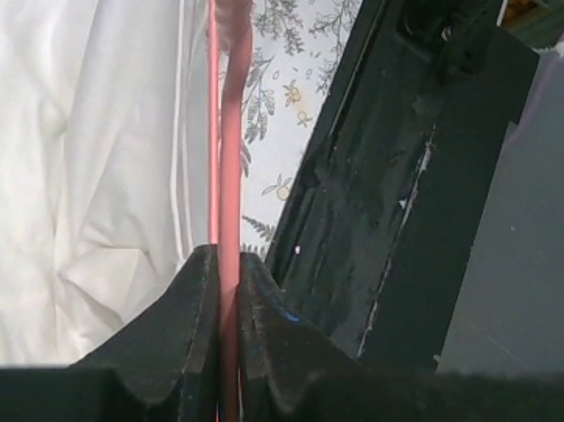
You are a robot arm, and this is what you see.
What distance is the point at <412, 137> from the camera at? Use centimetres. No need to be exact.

42 cm

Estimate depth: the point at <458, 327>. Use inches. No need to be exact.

16 in

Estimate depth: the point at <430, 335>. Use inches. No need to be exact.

16 in

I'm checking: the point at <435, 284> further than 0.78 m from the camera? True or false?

False

